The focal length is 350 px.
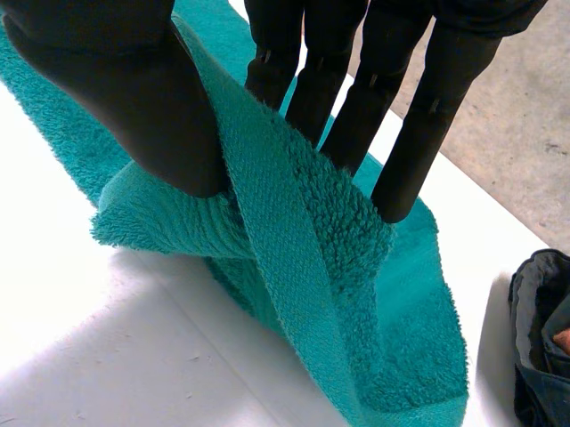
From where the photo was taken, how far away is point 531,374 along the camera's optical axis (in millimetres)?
218

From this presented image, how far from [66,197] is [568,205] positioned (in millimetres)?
635

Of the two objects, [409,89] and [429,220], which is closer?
[429,220]

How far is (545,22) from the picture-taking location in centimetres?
46.7

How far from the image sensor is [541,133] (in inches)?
19.99

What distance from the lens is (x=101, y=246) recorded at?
0.162 meters

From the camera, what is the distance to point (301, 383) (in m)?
0.167

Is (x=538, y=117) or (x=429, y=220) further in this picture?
(x=538, y=117)

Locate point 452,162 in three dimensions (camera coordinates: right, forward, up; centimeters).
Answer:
(28.5, 58.2, 8.1)

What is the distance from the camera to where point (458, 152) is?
1.891ft

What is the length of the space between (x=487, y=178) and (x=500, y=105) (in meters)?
0.114

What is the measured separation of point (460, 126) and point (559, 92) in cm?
13.0

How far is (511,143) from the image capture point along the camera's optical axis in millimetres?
531

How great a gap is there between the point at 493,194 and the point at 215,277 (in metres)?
0.546

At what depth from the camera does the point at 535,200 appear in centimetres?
53.9

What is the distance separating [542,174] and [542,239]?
10.6 centimetres

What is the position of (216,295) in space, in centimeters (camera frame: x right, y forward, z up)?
(-3.2, 17.2, -4.2)

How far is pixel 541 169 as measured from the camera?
0.521 meters

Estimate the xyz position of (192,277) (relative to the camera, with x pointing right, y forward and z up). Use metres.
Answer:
(-0.044, 0.172, -0.033)

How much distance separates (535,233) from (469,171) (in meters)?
0.140
